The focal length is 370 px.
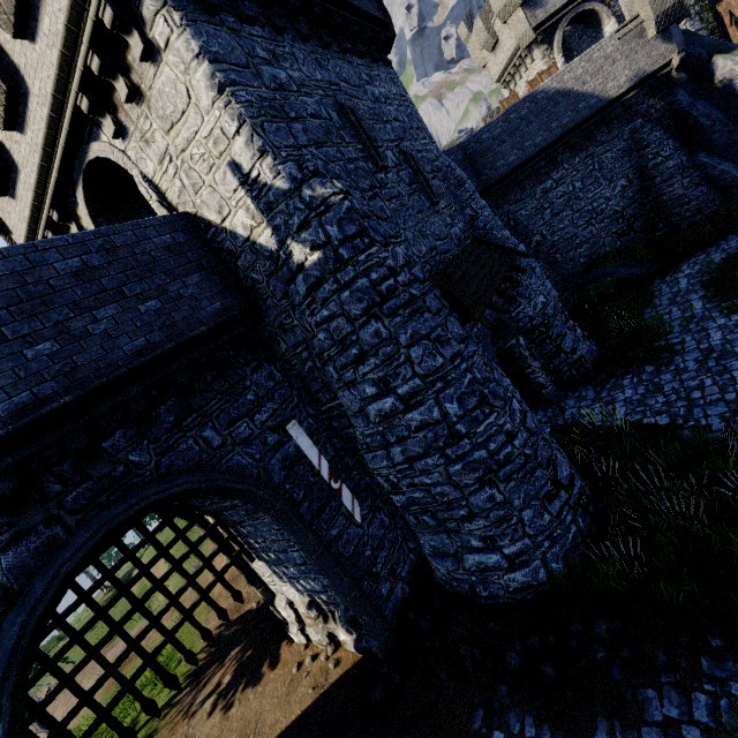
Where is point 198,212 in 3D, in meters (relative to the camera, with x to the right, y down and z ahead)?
(-3.85, -3.54, 8.36)

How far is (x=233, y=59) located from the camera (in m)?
7.01

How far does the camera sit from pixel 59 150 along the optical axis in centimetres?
885

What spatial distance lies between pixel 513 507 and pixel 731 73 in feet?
80.5

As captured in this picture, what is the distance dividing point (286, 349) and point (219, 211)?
3.42 m

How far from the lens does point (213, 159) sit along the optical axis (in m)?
7.48

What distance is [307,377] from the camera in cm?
944

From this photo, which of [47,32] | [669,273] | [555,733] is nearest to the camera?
[555,733]

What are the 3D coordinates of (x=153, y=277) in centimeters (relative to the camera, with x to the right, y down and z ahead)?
(-431, -184, 739)

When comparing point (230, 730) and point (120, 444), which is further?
point (230, 730)

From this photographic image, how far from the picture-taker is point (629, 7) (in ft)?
57.4

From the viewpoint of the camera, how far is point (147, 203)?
11445 mm

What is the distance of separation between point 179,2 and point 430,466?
386 inches

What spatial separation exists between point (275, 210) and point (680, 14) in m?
22.8

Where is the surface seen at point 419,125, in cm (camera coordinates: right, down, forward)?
(181, -881, 1334)

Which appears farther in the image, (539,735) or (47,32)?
(47,32)

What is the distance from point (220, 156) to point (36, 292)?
4.11 metres

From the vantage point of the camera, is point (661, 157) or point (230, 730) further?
point (661, 157)

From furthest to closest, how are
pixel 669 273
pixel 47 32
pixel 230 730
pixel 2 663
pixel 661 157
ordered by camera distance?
pixel 661 157
pixel 669 273
pixel 230 730
pixel 47 32
pixel 2 663

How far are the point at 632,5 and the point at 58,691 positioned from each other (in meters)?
31.2

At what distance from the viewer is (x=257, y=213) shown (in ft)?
25.1

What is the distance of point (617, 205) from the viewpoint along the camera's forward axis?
64.8ft

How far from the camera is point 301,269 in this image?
25.4 feet
